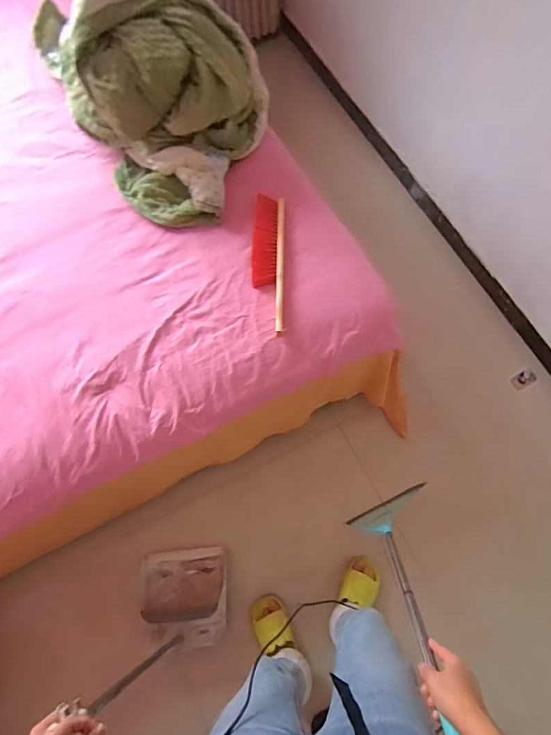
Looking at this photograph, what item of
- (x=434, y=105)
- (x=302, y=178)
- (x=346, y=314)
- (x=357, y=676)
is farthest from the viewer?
(x=434, y=105)

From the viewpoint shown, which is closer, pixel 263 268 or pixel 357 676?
pixel 357 676

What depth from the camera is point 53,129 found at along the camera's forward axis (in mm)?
1301

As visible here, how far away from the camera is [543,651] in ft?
3.831

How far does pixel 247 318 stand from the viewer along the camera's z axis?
102.7 centimetres

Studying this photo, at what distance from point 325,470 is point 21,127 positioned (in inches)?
56.31

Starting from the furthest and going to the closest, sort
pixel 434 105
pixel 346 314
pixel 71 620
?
1. pixel 434 105
2. pixel 71 620
3. pixel 346 314

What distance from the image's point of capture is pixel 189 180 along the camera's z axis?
112.1 cm

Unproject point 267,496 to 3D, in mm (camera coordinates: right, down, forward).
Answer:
(-26, 499, 1447)

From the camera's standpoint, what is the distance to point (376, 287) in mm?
1078

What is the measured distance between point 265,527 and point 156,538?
0.398 metres

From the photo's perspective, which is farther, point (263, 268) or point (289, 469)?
point (289, 469)

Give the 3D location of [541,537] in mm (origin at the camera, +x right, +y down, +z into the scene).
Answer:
(980, 629, 1323)

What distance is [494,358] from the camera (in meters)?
1.568

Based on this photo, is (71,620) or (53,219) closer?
(53,219)

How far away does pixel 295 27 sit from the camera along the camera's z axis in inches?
87.86

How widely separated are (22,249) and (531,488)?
6.087 feet

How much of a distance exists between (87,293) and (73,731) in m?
0.935

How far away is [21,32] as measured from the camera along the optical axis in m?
1.567

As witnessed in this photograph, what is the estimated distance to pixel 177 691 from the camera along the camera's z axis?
46.65 inches

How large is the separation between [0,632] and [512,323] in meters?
2.138

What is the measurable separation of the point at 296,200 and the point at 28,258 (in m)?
0.748

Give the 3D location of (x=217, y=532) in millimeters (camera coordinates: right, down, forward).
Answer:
(-211, 624, 1416)
